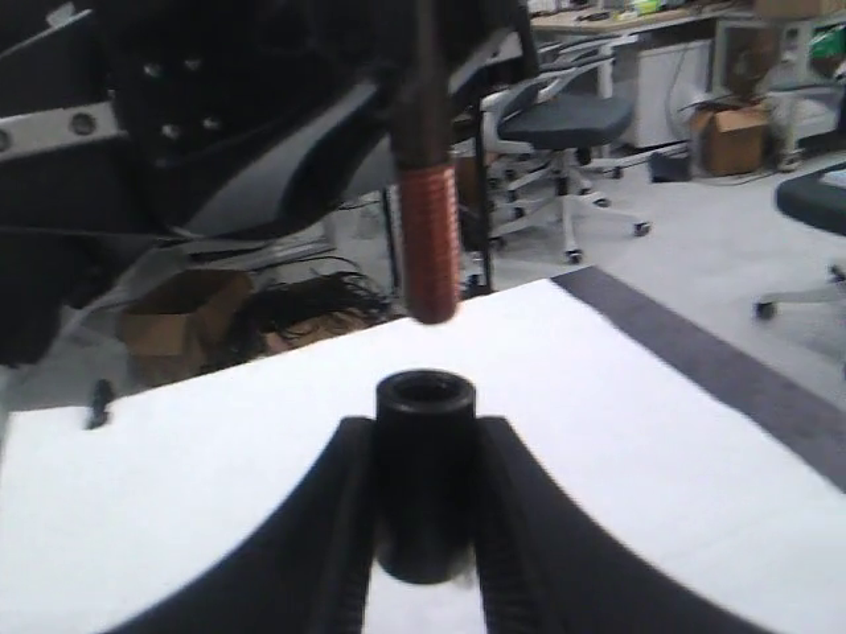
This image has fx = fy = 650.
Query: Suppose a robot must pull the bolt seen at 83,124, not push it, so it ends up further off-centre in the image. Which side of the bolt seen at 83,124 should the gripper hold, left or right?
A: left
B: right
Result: A: left
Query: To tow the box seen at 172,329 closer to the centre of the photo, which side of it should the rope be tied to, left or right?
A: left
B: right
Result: B: right
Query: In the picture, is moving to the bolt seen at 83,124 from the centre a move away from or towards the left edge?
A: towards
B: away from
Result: A: towards
